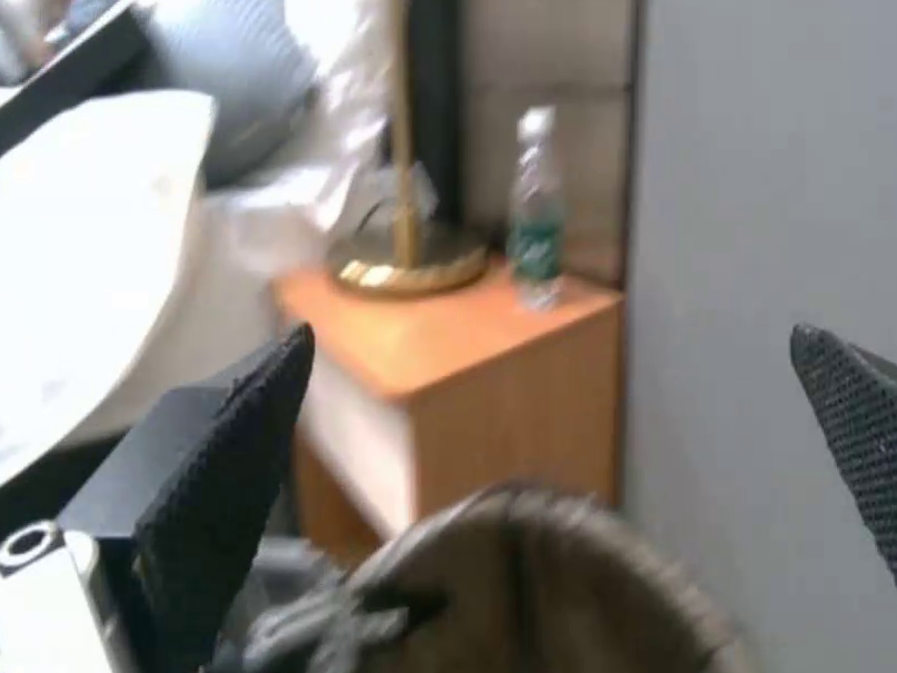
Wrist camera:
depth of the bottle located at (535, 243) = 65.6 cm
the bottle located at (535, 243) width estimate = 6.5 cm
